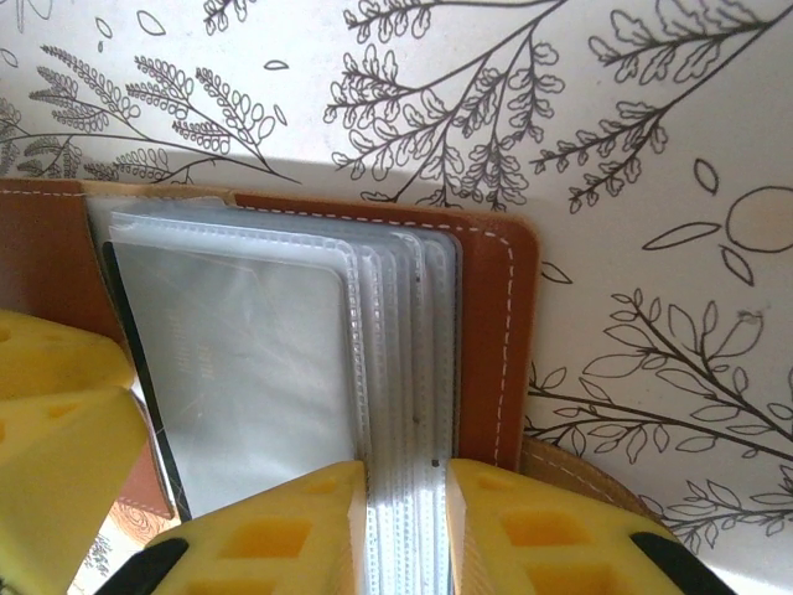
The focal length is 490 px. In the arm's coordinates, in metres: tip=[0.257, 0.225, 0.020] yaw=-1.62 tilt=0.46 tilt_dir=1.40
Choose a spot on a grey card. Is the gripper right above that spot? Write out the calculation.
Grey card: pixel (236, 372)
Where the gripper would land: (406, 481)
Gap right in the image ≈ -0.033 m
Gap up in the image ≈ 0.019 m
Image right, in the arm's axes = (cos(yaw), sin(yaw)) = (cos(-1.62), sin(-1.62)) = (-0.049, -0.999)
Image up, in the arm's axes = (-sin(yaw), cos(yaw)) = (0.999, -0.049)
Move = gap right × image right + gap up × image up = -0.033 × (-0.049, -0.999) + 0.019 × (0.999, -0.049) = (0.021, 0.032) m
New position = tip + move = (0.257, 0.225) + (0.021, 0.032) = (0.278, 0.257) m
Distance to move = √(0.021² + 0.032²) = 0.038 m
Lined up (within 0.02 m)? 0.038 ≥ 0.02, so no
